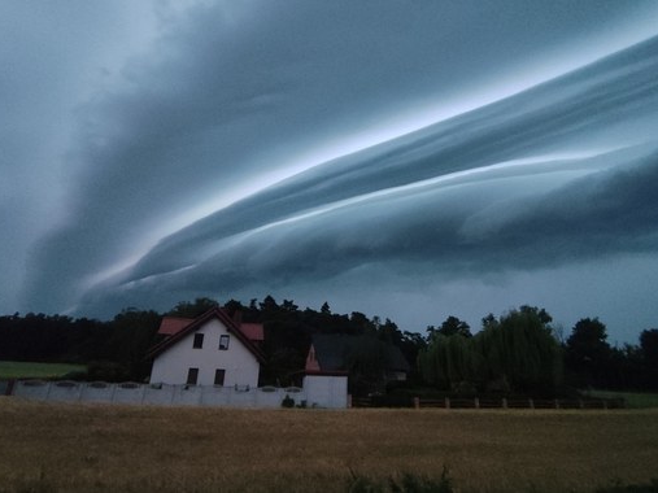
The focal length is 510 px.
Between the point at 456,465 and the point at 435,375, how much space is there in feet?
130

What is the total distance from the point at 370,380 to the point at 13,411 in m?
36.8

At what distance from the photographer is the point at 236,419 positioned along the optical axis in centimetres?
2920

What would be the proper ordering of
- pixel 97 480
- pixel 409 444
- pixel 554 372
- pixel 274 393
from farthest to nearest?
pixel 554 372, pixel 274 393, pixel 409 444, pixel 97 480

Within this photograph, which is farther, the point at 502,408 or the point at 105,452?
the point at 502,408

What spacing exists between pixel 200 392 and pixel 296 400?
7.42 metres

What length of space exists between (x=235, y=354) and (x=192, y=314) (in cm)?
3062

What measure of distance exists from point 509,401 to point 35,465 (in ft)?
126

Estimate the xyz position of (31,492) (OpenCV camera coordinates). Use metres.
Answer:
(-7.19, 5.96, 12.19)

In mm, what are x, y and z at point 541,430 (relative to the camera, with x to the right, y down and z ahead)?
(12291, 10653, 29409)

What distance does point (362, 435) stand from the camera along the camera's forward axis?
25330 millimetres

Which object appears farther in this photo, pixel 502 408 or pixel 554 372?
pixel 554 372

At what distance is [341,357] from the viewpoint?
2522 inches

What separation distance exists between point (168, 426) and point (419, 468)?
14.2m

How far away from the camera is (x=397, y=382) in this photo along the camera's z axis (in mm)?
55860

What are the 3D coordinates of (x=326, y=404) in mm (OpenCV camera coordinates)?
(-212, 12657, 40512)

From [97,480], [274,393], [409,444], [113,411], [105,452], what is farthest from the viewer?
[274,393]

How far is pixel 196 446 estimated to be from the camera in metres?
20.9

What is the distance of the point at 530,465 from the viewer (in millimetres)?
18759

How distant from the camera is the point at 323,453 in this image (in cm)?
2035

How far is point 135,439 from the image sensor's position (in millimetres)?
22270

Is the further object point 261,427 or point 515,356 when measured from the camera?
point 515,356

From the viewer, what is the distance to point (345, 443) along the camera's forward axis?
22947 mm
